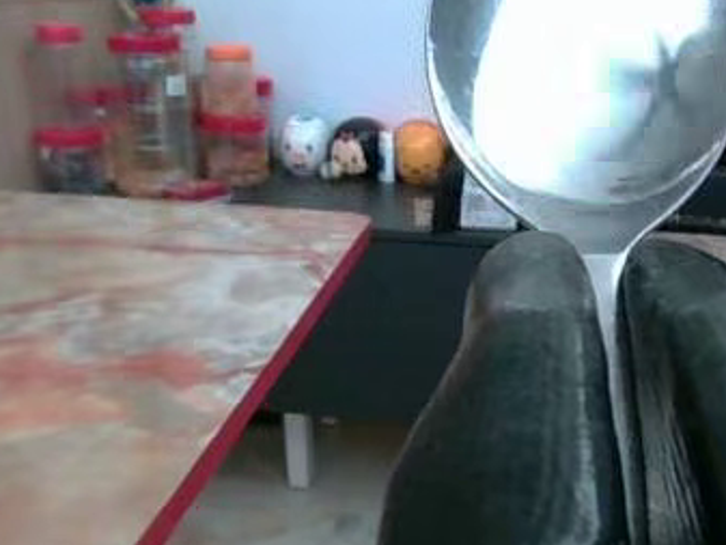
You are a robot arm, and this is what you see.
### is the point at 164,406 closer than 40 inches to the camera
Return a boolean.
true

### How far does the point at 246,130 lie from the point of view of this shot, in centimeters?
Estimated at 158.7 centimeters.

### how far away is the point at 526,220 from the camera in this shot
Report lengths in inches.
The depth is 4.3 inches.

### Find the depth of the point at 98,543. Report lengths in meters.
I'd say 0.369 meters.

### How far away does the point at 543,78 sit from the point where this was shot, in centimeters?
I'd say 11.2 centimeters.

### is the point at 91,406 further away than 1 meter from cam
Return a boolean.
false

